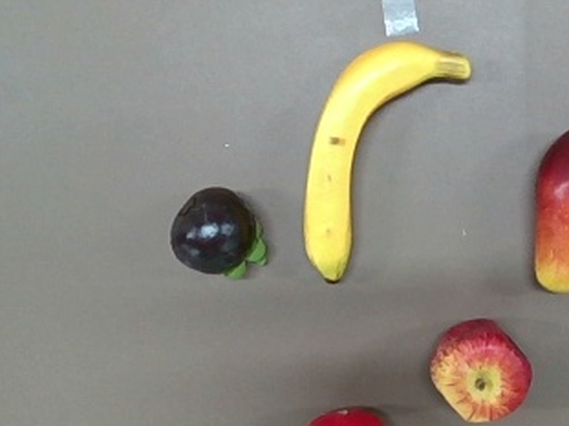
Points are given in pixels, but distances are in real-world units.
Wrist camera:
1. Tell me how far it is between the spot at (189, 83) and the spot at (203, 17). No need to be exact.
Roughly 0.05 m in a straight line.
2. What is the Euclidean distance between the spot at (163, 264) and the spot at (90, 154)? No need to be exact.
Straight line: 0.10 m.
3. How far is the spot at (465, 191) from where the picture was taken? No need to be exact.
It's roughly 0.52 m from the lens.
